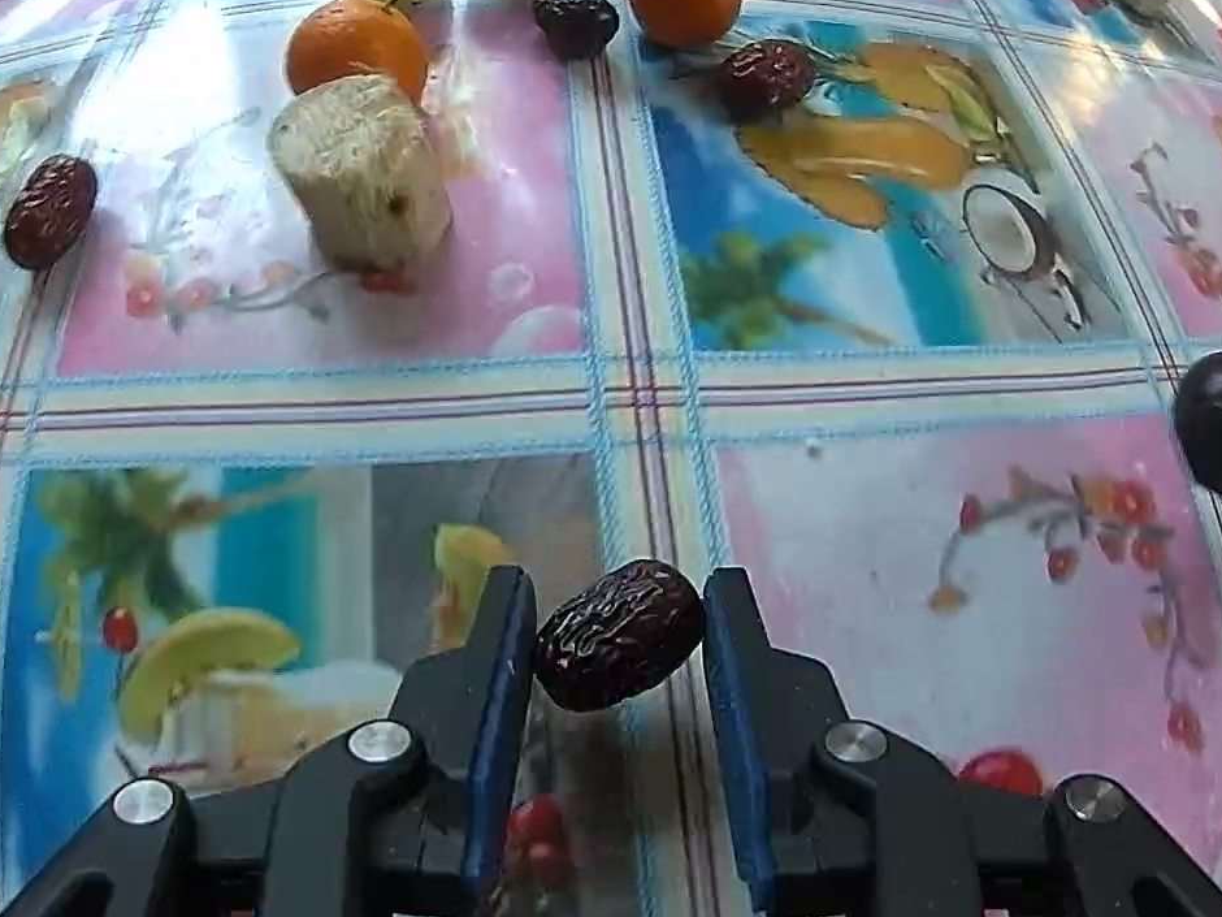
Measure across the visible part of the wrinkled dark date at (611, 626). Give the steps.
Actual size: about 1.8 cm
Opposite edges: (586, 588), (650, 687)
Size in pixels = sqrt((650 - 586)^2 + (687 - 588)^2) = 118 px
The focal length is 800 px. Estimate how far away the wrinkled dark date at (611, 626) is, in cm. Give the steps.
Depth = focal length * actual size / size in pixels = 800 * 1.8 / 118 = 12.2 cm
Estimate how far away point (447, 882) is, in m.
0.064
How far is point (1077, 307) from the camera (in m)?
0.191
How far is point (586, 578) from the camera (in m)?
0.145
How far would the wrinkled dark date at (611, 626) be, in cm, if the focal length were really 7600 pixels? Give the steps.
Depth = focal length * actual size / size in pixels = 7600 * 1.8 / 118 = 115.9 cm
